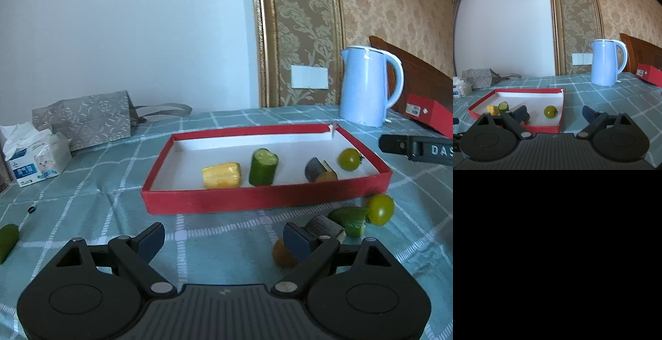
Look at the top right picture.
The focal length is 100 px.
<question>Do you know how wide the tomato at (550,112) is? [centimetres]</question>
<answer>3.6 centimetres.</answer>
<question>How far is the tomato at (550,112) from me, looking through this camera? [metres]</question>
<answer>0.240 metres.</answer>
